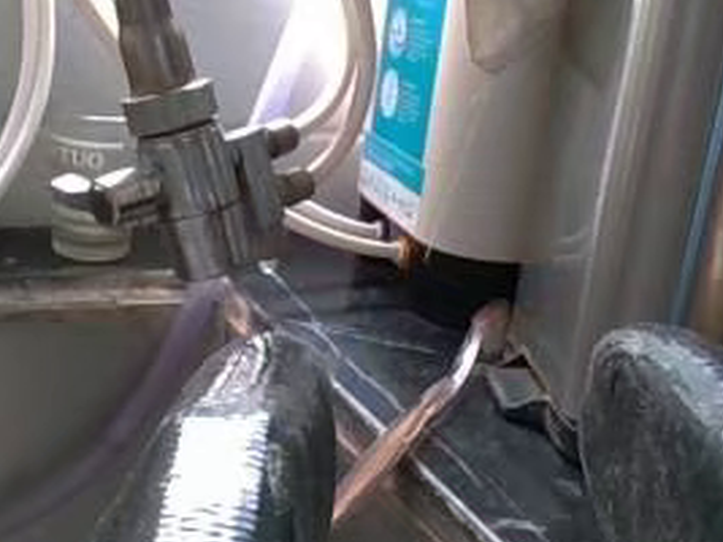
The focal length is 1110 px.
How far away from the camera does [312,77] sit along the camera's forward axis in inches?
17.39

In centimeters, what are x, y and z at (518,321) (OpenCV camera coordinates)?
(5.6, 1.8, 38.0)

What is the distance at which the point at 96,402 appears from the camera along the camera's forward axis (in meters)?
0.444

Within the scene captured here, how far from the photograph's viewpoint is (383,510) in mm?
319

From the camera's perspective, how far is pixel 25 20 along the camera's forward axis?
0.434 m

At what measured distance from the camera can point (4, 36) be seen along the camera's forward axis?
0.438 meters

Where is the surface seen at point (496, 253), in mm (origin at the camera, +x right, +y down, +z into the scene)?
(51, -7, 402)

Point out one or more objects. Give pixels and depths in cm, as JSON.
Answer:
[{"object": "flexible spray faucet", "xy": [163, 117], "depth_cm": 28.4}, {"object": "thin wooden stick", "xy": [418, 415], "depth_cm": 33.7}]

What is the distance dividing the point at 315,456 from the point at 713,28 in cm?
24.4

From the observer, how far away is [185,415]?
0.078m

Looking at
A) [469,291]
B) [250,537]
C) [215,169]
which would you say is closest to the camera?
[250,537]

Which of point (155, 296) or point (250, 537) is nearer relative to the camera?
point (250, 537)

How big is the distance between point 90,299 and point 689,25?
0.251m

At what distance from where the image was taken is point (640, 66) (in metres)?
0.302

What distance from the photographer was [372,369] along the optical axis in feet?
1.226

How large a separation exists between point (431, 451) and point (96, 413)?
7.02 inches

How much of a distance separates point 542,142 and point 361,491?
14.2cm

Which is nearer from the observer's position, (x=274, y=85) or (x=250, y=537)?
(x=250, y=537)
